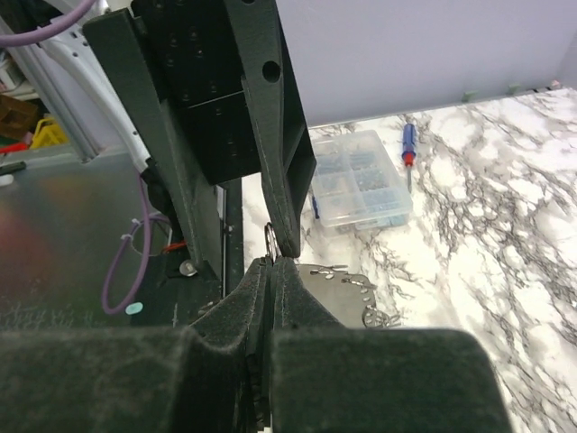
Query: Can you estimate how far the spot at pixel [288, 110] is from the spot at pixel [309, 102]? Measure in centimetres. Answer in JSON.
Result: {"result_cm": 61.0}
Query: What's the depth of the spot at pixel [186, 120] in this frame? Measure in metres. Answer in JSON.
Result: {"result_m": 0.182}
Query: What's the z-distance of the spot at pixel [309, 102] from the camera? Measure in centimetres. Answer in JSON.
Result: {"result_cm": 75.6}
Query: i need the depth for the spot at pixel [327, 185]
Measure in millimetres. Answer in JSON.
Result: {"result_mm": 549}
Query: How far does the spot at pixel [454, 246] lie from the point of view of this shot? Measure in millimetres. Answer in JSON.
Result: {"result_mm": 493}
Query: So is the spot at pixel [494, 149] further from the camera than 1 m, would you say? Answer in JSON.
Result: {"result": false}
